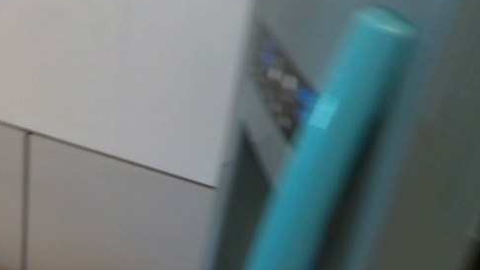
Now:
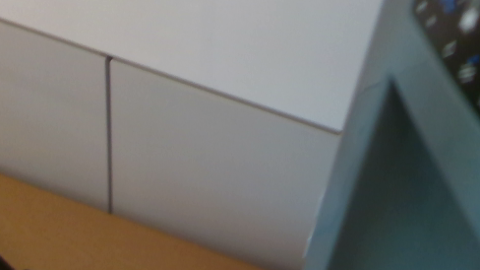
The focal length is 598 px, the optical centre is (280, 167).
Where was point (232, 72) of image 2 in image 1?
[140, 144]
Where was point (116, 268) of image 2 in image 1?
out of view
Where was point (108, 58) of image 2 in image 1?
[28, 133]
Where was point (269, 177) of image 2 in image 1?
[174, 238]
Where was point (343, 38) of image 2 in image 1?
[233, 113]
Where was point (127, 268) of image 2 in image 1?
out of view
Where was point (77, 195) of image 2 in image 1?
out of view
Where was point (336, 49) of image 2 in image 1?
[228, 122]
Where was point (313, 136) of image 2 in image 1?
[212, 198]
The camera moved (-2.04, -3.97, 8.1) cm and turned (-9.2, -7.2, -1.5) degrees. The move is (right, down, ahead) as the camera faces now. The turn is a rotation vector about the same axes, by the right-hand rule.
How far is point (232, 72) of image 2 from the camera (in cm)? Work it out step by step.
In image 1: (140, 144)
Lens distortion: small
Without the rotation = (140, 144) rotated by (9.2, 7.2, 1.5) degrees = (218, 45)
Parallax in y = 45 − 72 = -27 px
Pixels from centre = 45 − 167 = -122 px
Depth = (focal length × move down − pixels from centre × move ahead) / parallax = (598 × (-3.97) − (-122) × 8.1) / (-27) = (-2374.06 − (-988.2)) / (-27) = -1385.86 / (-27) = 51.3 cm
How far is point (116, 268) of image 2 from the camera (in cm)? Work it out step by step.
In image 1: out of view, so can't triangulate
Depth ≈ 56.8 cm
